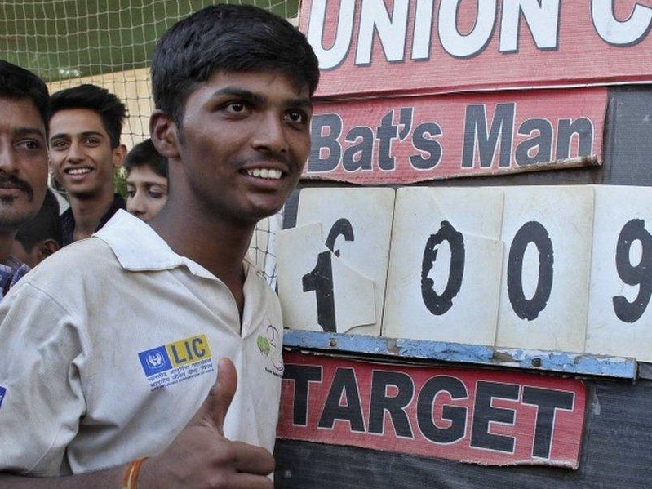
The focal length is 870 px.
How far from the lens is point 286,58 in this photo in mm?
1798

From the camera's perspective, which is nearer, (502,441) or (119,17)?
(502,441)

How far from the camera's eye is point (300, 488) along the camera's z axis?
239 cm

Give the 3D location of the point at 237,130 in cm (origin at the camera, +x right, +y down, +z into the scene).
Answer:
(-18, -23, 173)

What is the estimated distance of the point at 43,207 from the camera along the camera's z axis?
3.69 m

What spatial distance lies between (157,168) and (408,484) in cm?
166

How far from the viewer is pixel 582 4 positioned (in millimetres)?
2138

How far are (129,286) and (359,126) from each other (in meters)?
1.00

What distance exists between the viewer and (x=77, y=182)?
3426 mm

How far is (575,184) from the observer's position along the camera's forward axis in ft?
6.96

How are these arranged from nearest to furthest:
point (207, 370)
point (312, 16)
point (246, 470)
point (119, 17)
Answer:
point (246, 470) → point (207, 370) → point (312, 16) → point (119, 17)

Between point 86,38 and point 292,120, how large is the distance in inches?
122

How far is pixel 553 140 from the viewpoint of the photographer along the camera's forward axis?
2.15 m

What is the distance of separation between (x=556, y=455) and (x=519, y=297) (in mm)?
382

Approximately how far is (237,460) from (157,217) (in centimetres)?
66

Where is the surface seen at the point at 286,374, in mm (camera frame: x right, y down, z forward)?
(-111, 361, 2421)

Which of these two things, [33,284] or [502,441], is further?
[502,441]

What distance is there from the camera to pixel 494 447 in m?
2.13

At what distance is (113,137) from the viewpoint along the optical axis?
3603 mm

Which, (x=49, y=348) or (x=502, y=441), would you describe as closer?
(x=49, y=348)

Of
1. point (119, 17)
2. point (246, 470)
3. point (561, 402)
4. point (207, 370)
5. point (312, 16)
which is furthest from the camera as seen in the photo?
point (119, 17)

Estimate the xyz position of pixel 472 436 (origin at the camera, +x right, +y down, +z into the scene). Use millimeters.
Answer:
(366, 478, 2162)

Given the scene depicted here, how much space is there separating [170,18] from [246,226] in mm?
2689
